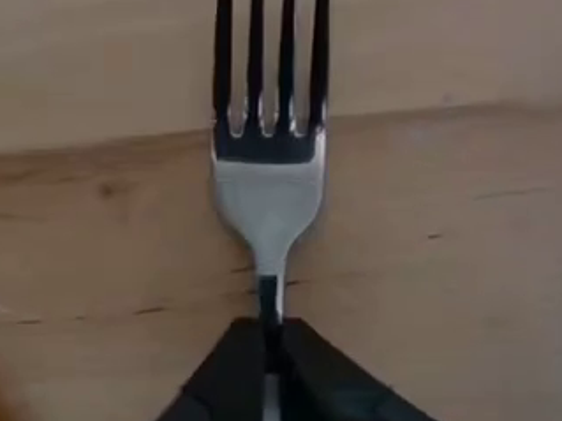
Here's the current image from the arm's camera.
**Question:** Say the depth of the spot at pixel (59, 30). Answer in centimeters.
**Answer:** The camera is 10.0 cm from the spot at pixel (59, 30).

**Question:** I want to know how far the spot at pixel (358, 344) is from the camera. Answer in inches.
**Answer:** Depth: 4.1 in.

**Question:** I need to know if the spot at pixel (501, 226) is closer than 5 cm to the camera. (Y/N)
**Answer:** N

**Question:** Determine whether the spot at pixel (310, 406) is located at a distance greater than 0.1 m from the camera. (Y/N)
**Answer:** N

